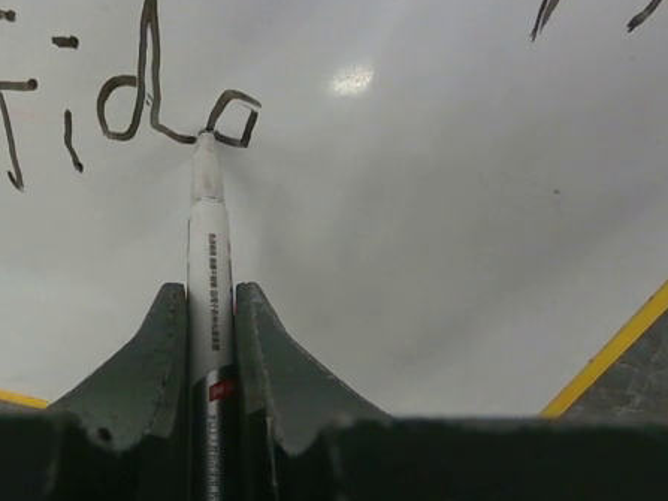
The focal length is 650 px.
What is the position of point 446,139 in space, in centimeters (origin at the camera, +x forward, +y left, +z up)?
(17.5, -2.8, 2.9)

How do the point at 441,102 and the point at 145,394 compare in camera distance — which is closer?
the point at 145,394

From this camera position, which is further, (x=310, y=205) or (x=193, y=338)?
(x=310, y=205)

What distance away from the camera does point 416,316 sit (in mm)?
224

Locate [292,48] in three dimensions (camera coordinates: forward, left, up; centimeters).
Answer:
(15.6, 1.0, 4.9)

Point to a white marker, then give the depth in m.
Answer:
(205, 250), 0.141 m

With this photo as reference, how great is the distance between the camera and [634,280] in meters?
0.208

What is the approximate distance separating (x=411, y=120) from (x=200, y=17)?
60 millimetres

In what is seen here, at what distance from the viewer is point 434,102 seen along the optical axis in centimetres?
16.7

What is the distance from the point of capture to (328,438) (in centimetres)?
3.3

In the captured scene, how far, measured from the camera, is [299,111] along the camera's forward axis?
169 mm

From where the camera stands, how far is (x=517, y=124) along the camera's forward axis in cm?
17.1

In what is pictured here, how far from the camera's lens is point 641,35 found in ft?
0.508

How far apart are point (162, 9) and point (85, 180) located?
0.062 meters

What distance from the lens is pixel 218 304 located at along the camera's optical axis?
121mm

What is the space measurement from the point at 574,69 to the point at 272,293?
0.366 feet

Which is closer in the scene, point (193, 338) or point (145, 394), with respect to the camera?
point (145, 394)

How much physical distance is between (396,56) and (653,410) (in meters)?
0.281
